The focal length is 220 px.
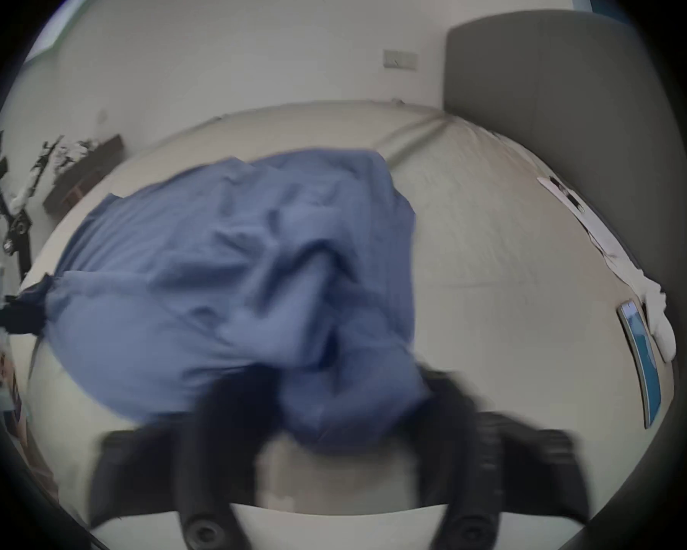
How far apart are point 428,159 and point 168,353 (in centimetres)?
38.6

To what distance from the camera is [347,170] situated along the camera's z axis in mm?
215

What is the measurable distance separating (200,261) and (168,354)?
0.069 meters

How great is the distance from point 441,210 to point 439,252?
0.065 m

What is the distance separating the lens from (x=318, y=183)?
20.3 centimetres

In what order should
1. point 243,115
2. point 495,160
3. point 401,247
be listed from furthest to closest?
point 243,115 > point 495,160 > point 401,247

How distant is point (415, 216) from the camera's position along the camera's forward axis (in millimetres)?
190

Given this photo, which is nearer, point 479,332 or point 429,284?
point 479,332

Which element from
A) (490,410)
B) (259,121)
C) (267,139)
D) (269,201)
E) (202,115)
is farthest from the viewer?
(202,115)

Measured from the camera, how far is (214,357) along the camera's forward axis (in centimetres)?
10.4

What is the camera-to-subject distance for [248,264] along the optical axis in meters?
0.137

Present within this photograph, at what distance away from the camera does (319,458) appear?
81 millimetres

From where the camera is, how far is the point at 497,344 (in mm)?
111

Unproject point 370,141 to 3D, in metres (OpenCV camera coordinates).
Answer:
(0.051, -0.243, 0.347)

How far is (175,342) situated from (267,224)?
4.21 inches

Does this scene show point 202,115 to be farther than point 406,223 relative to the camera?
Yes

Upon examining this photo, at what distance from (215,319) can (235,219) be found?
0.311 ft

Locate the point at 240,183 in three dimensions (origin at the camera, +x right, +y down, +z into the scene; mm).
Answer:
(-120, -106, 220)

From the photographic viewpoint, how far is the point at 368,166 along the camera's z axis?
207 mm

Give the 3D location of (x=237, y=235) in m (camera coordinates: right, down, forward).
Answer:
(-0.079, -0.029, 0.147)

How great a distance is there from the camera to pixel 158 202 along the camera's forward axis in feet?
0.775

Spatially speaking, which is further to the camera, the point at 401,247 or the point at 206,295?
the point at 401,247

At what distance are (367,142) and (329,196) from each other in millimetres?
235
